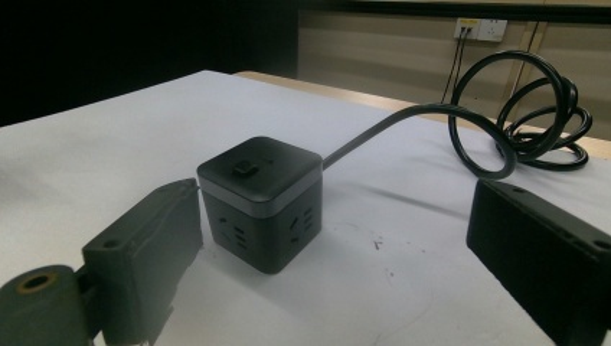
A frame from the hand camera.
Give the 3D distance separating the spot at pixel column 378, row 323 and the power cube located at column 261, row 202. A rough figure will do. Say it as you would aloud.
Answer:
Eighty-seven millimetres
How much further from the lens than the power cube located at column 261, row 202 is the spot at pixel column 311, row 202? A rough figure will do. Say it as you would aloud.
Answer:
Thirty-six millimetres
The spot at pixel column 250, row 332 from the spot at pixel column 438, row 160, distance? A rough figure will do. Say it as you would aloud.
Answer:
Two hundred twenty-four millimetres
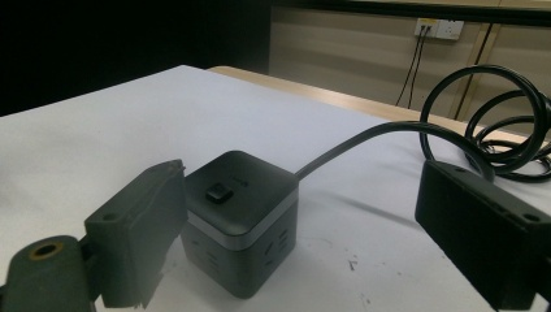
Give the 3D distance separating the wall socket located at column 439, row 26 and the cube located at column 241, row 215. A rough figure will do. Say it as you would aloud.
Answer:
One thousand three hundred nineteen millimetres
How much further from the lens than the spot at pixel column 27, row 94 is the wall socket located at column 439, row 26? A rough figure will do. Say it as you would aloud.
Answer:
Five hundred thirty-five millimetres
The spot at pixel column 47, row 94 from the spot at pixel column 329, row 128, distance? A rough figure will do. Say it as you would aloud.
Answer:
Six hundred forty-five millimetres
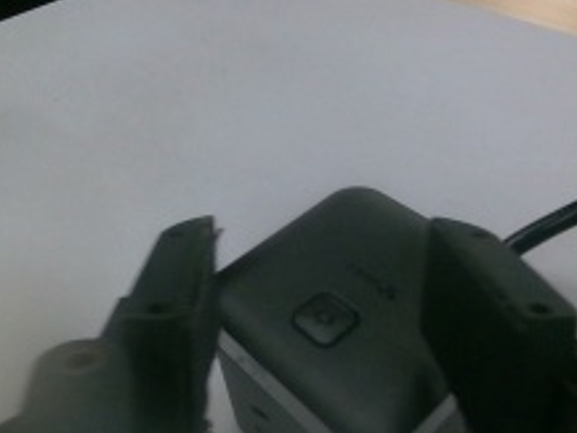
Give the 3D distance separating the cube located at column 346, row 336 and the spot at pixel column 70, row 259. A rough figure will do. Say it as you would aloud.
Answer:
One hundred forty-seven millimetres
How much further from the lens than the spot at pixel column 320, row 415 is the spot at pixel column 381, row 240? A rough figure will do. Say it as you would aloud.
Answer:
Thirty millimetres
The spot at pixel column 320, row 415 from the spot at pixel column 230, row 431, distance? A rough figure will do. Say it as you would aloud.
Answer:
Sixty-six millimetres
